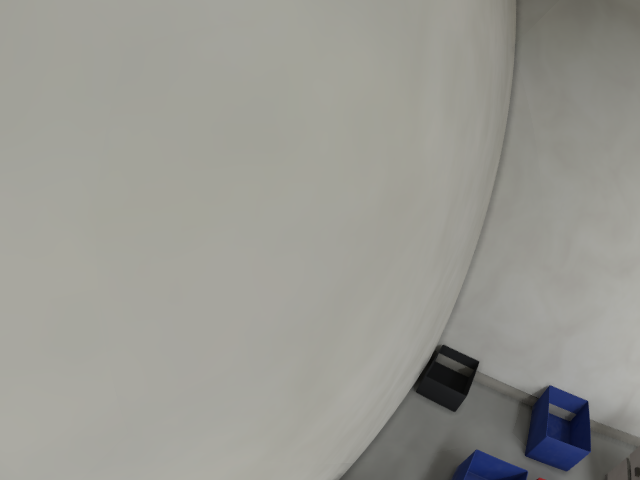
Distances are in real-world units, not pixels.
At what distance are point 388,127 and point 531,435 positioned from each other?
83.43 inches

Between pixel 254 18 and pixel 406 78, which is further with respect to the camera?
pixel 406 78

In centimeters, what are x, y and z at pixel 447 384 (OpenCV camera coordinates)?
(91.0, 103.2, 171.4)

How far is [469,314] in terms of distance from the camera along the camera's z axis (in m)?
1.715

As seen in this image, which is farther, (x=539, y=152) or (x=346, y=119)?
(x=539, y=152)

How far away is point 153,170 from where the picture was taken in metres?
0.095

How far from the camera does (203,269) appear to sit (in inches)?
5.14

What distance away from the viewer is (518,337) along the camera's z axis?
1502 mm

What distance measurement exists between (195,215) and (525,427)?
7.473 feet

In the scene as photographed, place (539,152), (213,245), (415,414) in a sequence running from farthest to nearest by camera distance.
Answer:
1. (415,414)
2. (539,152)
3. (213,245)

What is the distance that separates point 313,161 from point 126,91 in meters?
0.113

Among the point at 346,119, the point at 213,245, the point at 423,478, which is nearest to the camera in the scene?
the point at 213,245

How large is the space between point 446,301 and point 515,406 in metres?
1.310

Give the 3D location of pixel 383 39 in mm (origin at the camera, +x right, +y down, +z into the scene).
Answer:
(48, -153, 176)

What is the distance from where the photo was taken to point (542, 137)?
3.903 feet

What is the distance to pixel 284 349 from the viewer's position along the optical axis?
0.707ft

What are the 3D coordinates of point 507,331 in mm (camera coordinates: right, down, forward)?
(1252, 611, 1550)

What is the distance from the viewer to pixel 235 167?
0.413 feet

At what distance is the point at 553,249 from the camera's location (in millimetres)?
1281

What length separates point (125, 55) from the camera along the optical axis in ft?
0.222

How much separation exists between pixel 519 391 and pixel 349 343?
2093mm

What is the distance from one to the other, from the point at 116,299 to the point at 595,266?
6.503 ft

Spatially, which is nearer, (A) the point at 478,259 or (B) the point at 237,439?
(B) the point at 237,439
